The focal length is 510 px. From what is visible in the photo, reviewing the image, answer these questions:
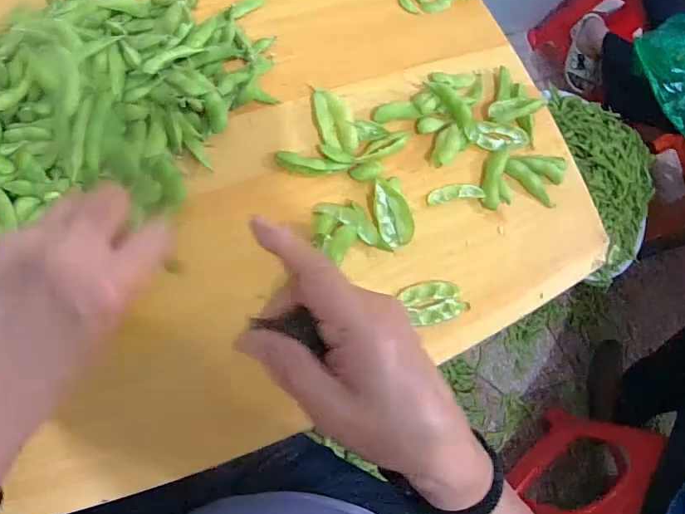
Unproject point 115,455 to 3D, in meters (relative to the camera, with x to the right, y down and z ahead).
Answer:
(-0.138, 0.129, 0.282)

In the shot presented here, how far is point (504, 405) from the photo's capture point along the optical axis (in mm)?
1162

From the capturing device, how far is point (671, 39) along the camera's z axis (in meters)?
0.919

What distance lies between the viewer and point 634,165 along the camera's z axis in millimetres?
1014

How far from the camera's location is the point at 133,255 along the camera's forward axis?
20.7 centimetres

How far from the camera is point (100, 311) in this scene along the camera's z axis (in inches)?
7.30

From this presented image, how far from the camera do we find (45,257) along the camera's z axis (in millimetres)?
181

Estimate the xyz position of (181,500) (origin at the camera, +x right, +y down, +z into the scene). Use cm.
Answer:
(-12.7, 20.8, 38.1)

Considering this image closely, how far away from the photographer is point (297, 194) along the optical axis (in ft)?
1.158

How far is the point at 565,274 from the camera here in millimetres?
401

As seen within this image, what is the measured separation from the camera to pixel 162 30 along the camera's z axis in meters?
0.317

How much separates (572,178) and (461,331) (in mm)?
178

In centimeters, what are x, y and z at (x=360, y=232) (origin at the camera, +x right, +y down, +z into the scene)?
(1.2, -1.6, 34.2)

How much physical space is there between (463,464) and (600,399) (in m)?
1.253
